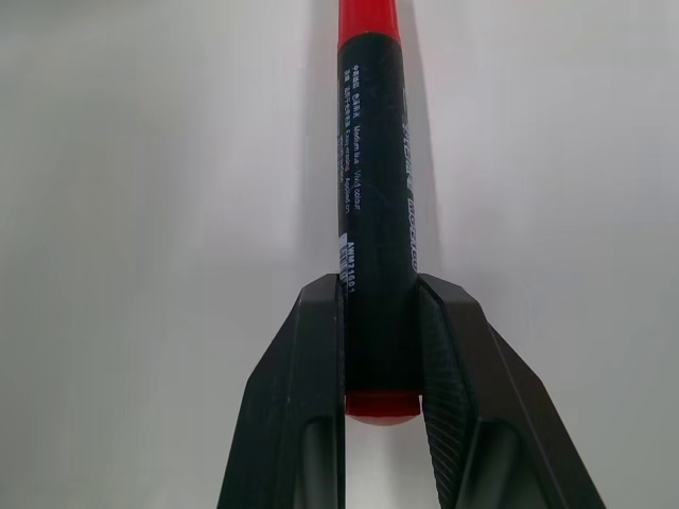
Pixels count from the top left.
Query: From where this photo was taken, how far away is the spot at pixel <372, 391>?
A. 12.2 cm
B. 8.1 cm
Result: B
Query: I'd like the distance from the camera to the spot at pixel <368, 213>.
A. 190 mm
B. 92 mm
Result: B
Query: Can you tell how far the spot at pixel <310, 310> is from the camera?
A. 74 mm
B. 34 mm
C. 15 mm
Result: A
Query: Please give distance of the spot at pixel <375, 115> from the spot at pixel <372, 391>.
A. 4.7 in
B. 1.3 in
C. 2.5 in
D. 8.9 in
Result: C
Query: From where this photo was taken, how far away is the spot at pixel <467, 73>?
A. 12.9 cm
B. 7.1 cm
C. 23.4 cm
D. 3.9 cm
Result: A
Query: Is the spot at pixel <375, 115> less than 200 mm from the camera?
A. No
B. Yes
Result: B
